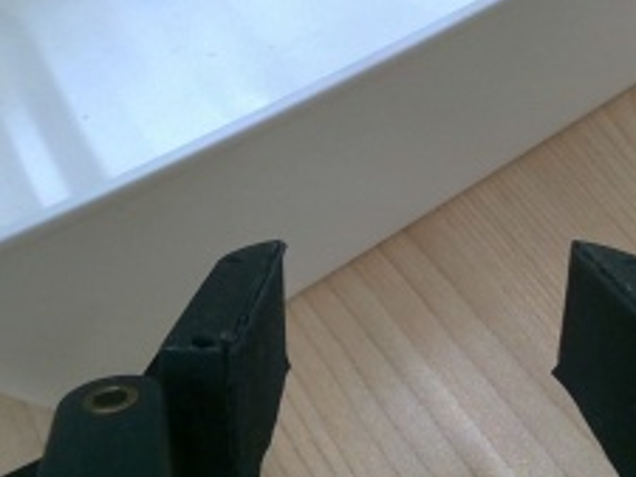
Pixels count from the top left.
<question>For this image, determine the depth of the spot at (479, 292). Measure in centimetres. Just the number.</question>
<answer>18.6</answer>
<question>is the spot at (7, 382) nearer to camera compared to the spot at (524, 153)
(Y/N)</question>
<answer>Y</answer>
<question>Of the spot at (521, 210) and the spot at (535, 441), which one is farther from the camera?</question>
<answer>spot at (521, 210)</answer>
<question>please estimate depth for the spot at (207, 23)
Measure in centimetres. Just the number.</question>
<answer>24.8</answer>
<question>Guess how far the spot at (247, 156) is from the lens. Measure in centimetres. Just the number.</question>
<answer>10.6</answer>
